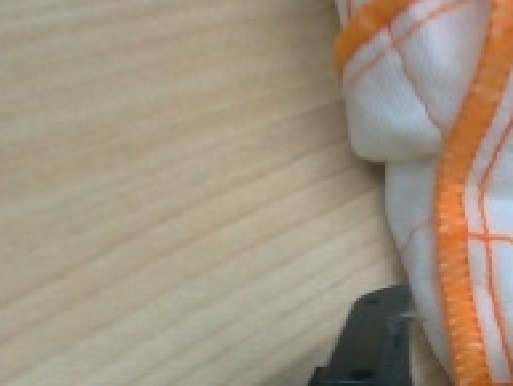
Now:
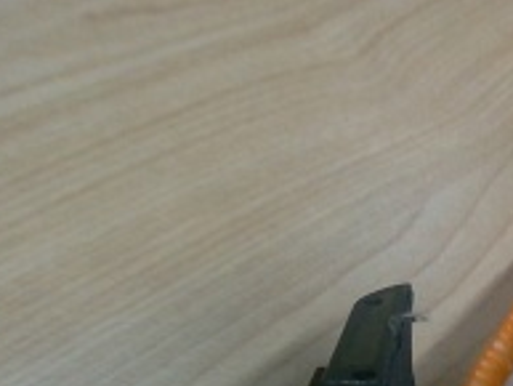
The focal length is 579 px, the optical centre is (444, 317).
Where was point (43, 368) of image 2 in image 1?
[25, 206]
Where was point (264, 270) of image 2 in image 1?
[224, 153]
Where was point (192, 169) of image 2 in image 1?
[170, 79]
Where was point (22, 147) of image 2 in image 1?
[26, 53]
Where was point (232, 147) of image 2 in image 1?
[206, 67]
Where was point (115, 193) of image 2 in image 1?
[102, 90]
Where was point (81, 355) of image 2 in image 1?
[58, 200]
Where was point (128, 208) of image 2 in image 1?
[112, 102]
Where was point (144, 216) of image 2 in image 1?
[125, 108]
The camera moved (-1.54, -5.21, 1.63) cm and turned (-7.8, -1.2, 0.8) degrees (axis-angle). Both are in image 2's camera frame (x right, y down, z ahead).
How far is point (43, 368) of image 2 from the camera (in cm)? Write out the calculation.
Same point in image 1: (25, 206)
Lens distortion: small
Without the rotation = (25, 206) rotated by (7.8, 1.2, -0.8) degrees = (27, 130)
Parallax in y = 130 - 368 = -238 px
Pixels from centre = 130 - 317 = -187 px
Depth = (focal length × move down - pixels from centre × move ahead) / parallax = (579 × (-5.21) - (-187) × 1.63) / (-238) = (-3016.59 - (-304.81)) / (-238) = -2711.78 / (-238) = 11.4 cm
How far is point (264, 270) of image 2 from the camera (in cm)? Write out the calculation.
Same point in image 1: (224, 153)
Lens distortion: small
Without the rotation = (224, 153) rotated by (7.8, 1.2, -0.8) degrees = (224, 69)
Parallax in y = 69 - 270 = -201 px
Pixels from centre = 69 - 317 = -248 px
Depth = (focal length × move down - pixels from centre × move ahead) / parallax = (579 × (-5.21) - (-248) × 1.63) / (-201) = (-3016.59 - (-404.24)) / (-201) = -2612.35 / (-201) = 13.0 cm
